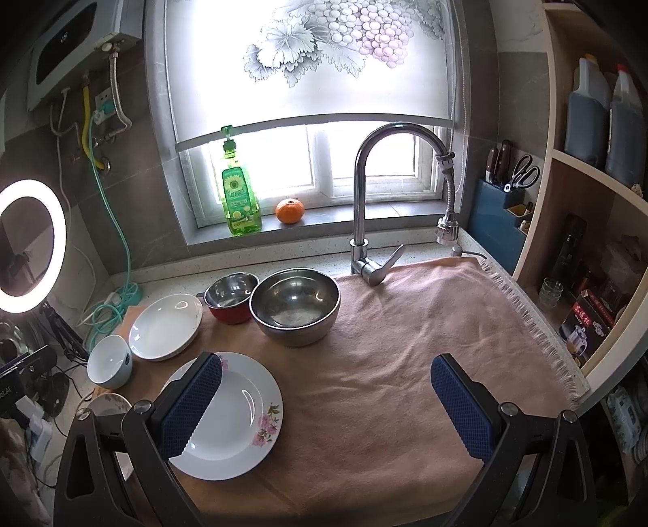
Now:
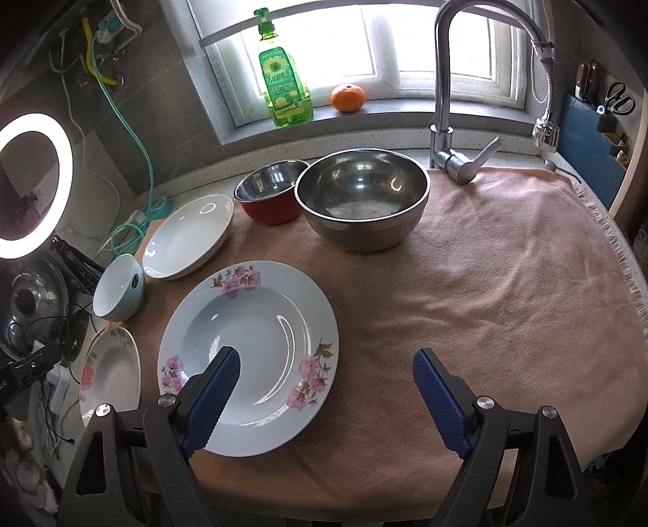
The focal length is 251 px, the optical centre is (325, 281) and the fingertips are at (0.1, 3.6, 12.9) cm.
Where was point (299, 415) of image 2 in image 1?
[261, 450]
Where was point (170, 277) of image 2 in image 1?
[156, 359]
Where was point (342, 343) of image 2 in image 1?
[285, 405]
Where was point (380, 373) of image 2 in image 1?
[311, 423]
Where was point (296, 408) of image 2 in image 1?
[259, 445]
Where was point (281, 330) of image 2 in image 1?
[244, 399]
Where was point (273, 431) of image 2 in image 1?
[241, 461]
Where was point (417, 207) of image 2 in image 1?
[332, 315]
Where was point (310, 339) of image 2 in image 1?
[264, 403]
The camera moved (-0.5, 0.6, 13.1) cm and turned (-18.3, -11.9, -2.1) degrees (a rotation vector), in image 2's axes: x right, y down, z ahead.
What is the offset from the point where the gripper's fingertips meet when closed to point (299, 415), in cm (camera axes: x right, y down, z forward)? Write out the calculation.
In image 1: (261, 450)
Lens distortion: too large to triangulate
Estimated depth ≈ 17.6 cm
Right of the camera ≈ -2.0 cm
Down from the camera ≈ 10.5 cm
From the fingertips = (right, down, depth) - fingertips = (-2.0, 10.5, 17.6) - (0.1, 3.6, 12.9) = (-2.1, 6.9, 4.7) cm
If I closed now, would that point be between the fingertips? no
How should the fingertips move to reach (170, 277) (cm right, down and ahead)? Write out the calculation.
In image 1: (156, 359)
Lens distortion: too large to triangulate
Estimated depth ≈ 29.2 cm
Right of the camera ≈ -21.0 cm
Down from the camera ≈ -0.7 cm
From the fingertips = (right, down, depth) - fingertips = (-21.0, -0.7, 29.2) - (0.1, 3.6, 12.9) = (-21.1, -4.3, 16.3) cm
If I closed now, would that point be between the fingertips? no
